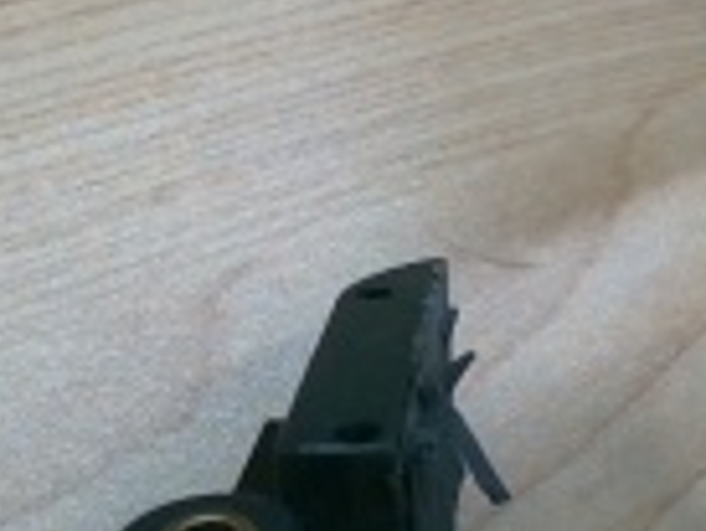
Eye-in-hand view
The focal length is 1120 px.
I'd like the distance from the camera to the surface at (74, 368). around 11.4 centimetres
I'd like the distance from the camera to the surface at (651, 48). around 14.4 centimetres
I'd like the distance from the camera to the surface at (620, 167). around 13.4 centimetres
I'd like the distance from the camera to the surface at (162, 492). around 10.8 centimetres
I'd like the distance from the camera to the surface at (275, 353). around 11.7 centimetres
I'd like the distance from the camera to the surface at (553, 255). around 12.6 centimetres
